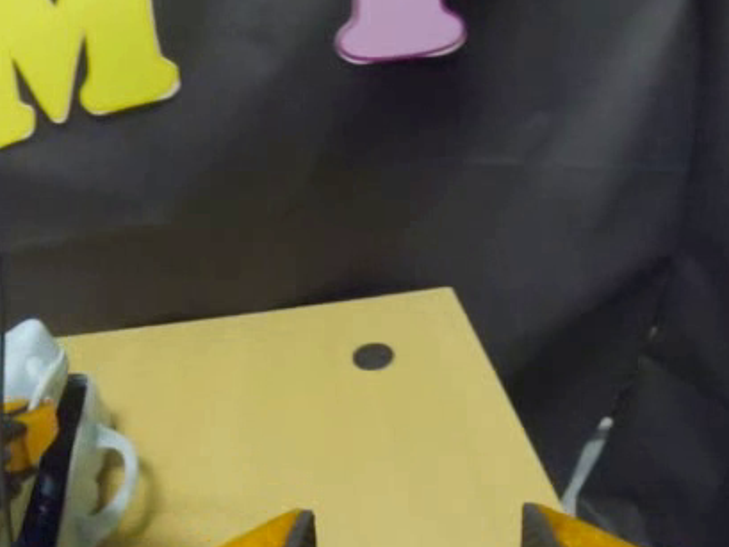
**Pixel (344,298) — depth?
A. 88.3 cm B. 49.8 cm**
A

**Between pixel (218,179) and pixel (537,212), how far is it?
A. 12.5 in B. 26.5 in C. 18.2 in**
C

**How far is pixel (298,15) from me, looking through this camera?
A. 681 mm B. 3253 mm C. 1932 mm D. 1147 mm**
A

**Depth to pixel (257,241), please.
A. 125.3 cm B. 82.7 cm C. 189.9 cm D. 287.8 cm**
B

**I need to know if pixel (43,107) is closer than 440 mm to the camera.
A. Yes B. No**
B

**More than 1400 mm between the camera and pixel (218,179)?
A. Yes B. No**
B

